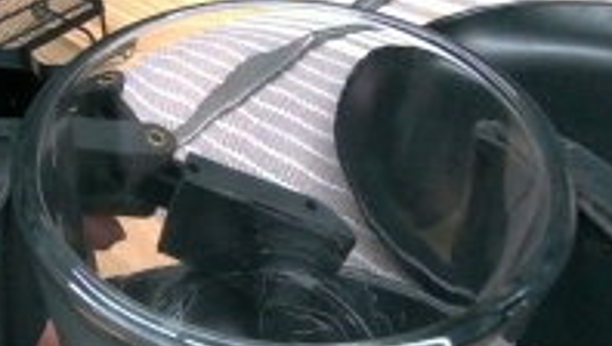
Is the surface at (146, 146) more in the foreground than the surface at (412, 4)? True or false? true
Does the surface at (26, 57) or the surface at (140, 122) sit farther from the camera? The surface at (26, 57).
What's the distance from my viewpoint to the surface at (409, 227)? It's 11.4 centimeters away.
